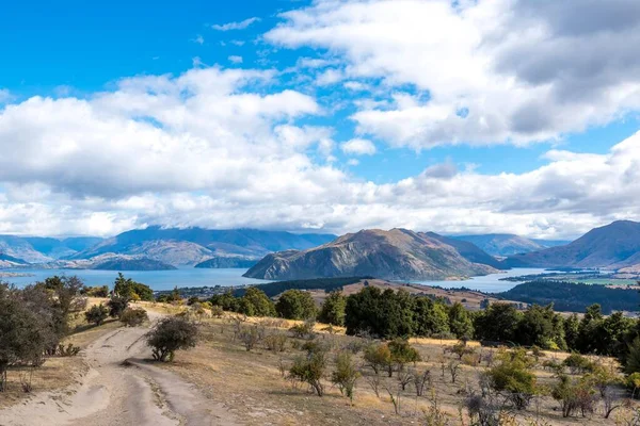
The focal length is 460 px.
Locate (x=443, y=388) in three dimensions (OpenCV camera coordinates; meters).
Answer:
(8.82, 12.56, 32.59)

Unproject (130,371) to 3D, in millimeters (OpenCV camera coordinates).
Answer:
(-12886, 10781, 30984)

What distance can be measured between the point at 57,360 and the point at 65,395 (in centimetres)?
1064

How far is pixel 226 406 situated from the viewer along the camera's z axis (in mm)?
21328

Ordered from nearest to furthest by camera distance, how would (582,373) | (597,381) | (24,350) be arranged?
(24,350), (597,381), (582,373)

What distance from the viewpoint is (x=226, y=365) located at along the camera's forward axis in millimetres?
34594

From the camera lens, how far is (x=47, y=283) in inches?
3110

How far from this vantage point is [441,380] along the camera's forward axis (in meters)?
36.1

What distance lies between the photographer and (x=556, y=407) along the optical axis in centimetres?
2805

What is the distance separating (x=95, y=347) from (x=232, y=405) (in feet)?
83.2

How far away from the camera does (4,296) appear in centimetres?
2398

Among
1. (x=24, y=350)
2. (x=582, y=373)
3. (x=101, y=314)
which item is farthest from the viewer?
(x=101, y=314)

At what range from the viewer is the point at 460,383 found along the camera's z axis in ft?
115

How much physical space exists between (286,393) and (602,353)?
234ft

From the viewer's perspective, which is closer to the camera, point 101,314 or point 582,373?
point 582,373

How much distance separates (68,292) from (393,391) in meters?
37.6

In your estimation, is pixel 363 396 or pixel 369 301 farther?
pixel 369 301

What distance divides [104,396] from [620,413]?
27.7 meters

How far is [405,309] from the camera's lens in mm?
77875

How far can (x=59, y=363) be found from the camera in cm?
2966

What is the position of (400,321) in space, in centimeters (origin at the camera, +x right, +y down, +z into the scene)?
(1333, 1793, 7538)

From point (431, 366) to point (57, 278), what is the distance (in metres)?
67.3

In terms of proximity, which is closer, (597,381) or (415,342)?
(597,381)
